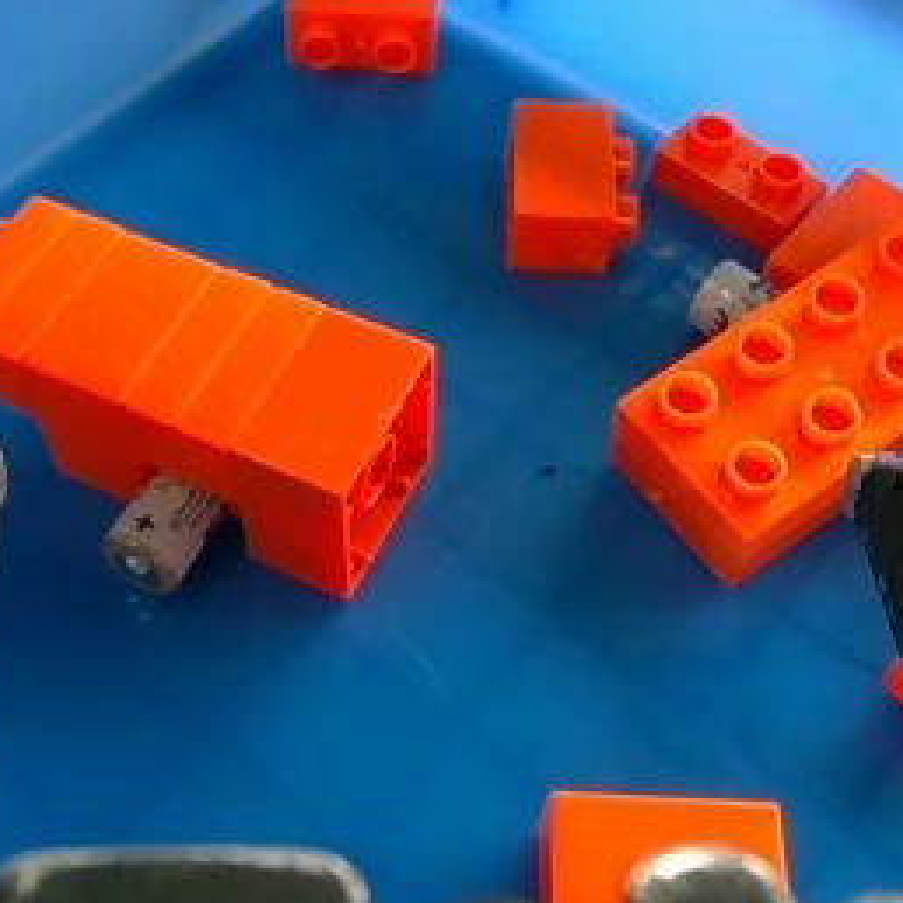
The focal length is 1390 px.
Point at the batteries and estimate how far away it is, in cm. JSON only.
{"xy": [159, 540], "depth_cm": 20.6}
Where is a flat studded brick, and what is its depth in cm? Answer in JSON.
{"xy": [841, 404], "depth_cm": 21.1}
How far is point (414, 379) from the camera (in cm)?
20.3
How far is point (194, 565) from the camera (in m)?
0.219
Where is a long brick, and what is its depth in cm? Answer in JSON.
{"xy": [194, 372], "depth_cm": 20.4}
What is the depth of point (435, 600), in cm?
21.6
